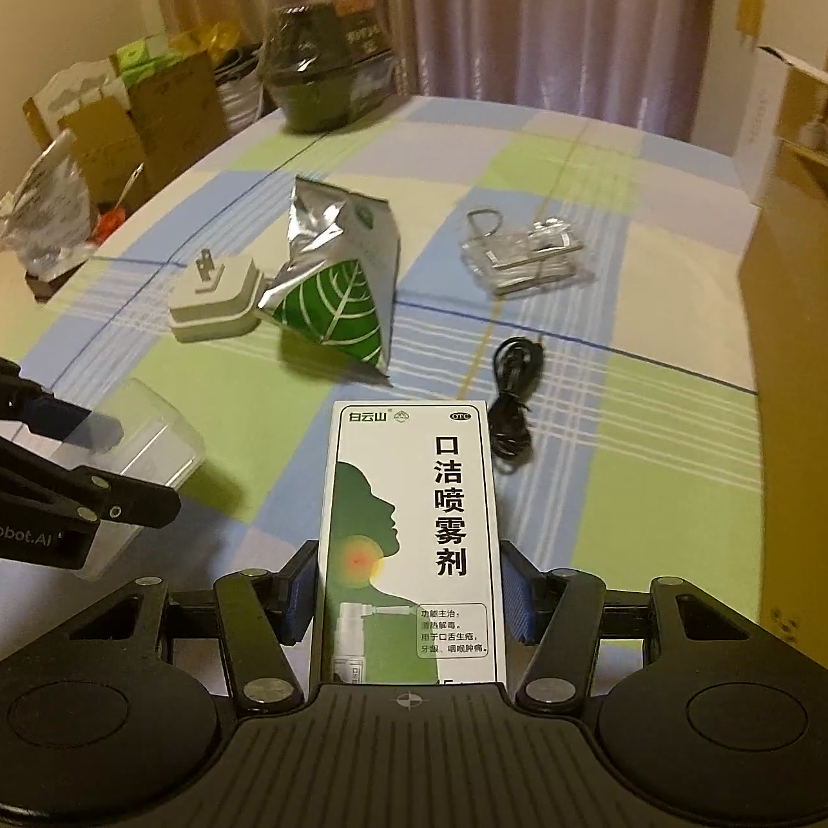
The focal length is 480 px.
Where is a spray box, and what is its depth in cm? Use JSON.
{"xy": [411, 587], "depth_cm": 12.3}
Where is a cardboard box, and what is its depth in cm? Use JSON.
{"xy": [175, 122], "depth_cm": 96.1}
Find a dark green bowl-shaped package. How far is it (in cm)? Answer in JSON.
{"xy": [325, 58], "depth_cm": 41.9}
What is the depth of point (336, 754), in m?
0.046
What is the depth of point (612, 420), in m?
0.247
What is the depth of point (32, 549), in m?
0.102
